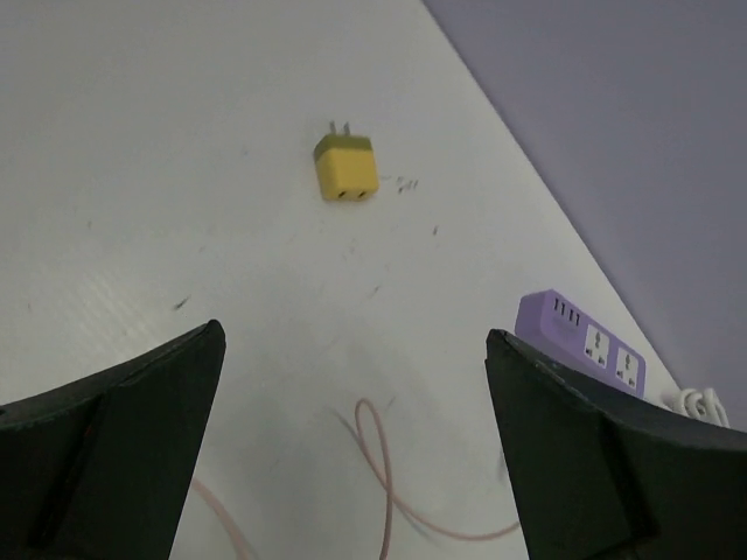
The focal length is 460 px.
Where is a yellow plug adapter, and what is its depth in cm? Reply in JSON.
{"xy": [343, 156], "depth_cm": 34.6}
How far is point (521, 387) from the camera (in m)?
0.113
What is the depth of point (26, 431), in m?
0.066
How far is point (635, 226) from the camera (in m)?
0.480
